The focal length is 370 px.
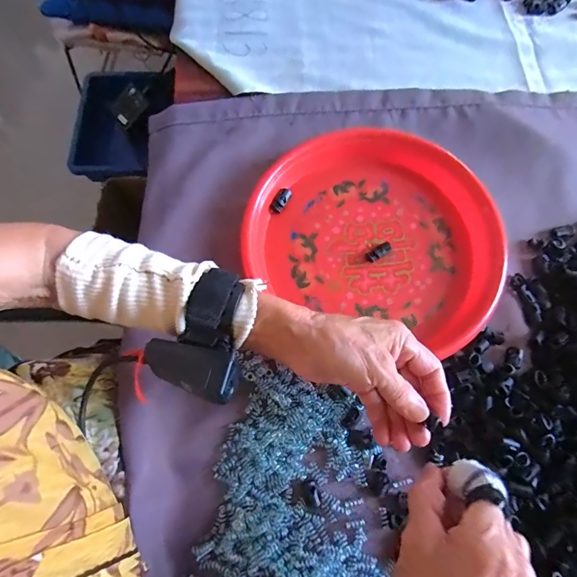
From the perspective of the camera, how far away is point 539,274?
375 mm

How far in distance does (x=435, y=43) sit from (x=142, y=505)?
0.615 metres

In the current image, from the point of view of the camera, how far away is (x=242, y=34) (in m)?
0.490

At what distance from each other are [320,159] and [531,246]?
9.59 inches

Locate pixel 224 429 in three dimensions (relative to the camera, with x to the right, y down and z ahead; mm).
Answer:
(-58, 129, 340)

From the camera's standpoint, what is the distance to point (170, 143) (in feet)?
1.426

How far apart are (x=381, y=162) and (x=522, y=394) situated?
267 mm

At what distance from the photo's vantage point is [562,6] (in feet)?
1.607

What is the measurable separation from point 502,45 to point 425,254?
0.318 metres

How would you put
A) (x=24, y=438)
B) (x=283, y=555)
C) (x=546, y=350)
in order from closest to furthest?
(x=24, y=438) → (x=283, y=555) → (x=546, y=350)

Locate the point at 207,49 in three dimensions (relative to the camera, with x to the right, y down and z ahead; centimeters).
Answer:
(-10.5, -30.9, 47.7)

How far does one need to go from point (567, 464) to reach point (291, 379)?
0.796ft

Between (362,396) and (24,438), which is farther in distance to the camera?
(362,396)

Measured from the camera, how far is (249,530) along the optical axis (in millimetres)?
310

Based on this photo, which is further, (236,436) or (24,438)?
(236,436)

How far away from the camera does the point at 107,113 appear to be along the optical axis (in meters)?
0.802

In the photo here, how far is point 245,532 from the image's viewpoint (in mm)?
310

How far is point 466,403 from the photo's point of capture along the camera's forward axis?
0.342m

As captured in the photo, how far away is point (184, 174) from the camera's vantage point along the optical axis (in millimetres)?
418

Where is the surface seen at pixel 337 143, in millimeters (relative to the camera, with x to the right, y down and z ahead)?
(53, -157, 403)

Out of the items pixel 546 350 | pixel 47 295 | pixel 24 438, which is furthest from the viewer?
pixel 546 350

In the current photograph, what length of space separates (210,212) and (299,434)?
25.7 cm

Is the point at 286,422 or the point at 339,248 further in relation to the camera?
the point at 339,248
